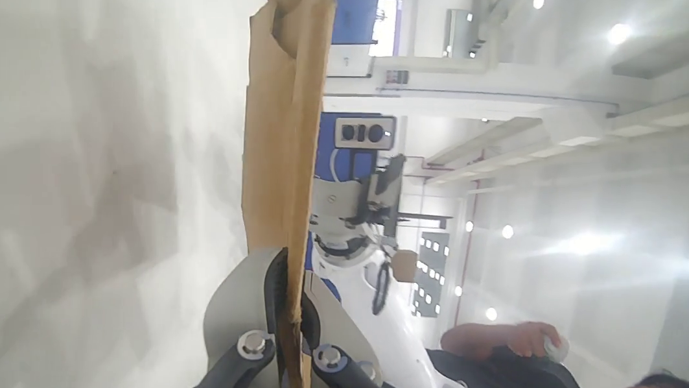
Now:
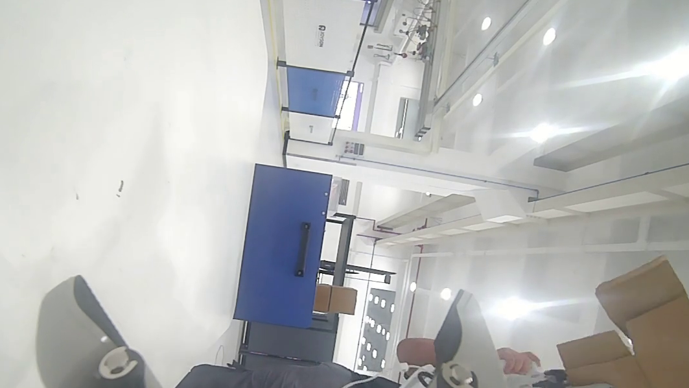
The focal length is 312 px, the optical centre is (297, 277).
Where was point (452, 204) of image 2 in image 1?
[514, 128]
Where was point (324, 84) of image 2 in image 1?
[357, 5]
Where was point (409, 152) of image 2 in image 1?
[461, 72]
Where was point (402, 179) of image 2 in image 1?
[454, 106]
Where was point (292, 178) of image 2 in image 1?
[332, 123]
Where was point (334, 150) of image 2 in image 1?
[374, 82]
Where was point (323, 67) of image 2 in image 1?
out of view
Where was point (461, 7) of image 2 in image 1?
out of view
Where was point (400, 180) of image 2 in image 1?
[452, 108]
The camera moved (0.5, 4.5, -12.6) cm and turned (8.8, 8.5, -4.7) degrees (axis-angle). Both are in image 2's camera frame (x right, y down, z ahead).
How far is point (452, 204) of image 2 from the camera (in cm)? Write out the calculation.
In image 1: (514, 128)
Lens distortion: too large to triangulate
Depth by eye ≈ 648.9 cm
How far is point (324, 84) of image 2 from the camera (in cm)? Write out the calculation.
In image 1: (357, 5)
Lens distortion: too large to triangulate
Depth by eye ≈ 439.8 cm
